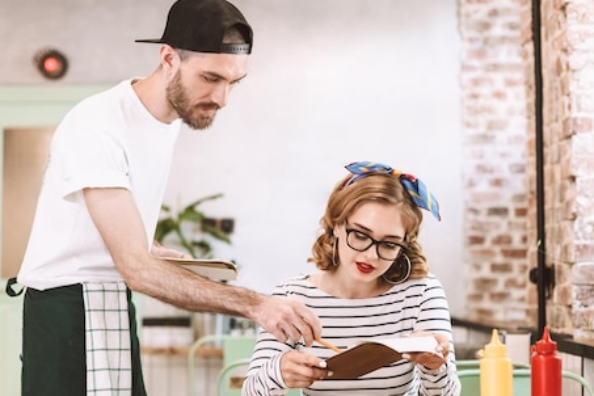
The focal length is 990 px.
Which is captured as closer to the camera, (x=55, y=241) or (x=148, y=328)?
(x=55, y=241)

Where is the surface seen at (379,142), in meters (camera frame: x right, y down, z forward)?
(0.45, -0.30, 5.34)

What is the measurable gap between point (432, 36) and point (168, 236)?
5.84 ft

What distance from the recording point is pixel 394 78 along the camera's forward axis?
211 inches

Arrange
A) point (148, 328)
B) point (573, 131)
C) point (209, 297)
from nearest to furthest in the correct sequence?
point (209, 297), point (573, 131), point (148, 328)

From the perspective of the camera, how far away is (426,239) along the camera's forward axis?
5284mm

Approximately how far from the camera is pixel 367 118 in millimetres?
5353

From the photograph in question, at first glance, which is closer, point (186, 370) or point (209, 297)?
point (209, 297)

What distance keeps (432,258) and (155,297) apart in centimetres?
329

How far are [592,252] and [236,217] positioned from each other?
2473 mm

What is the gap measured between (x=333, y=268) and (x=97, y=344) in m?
0.60

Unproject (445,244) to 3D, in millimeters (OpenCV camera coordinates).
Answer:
(793, 249, 5296)

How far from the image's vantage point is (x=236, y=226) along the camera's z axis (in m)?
5.27

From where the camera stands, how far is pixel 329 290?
2.40m

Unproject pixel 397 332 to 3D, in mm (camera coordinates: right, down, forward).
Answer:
(239, 318, 2343)

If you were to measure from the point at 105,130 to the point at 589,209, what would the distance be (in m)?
1.64

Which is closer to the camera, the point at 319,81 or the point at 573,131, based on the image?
the point at 573,131

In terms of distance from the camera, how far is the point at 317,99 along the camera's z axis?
5.36 meters

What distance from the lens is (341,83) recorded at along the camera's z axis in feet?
17.6

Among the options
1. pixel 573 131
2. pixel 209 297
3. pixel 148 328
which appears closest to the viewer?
pixel 209 297

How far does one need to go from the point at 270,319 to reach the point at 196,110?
0.58 metres

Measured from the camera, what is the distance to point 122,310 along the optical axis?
2.25 metres

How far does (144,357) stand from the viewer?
5174 millimetres
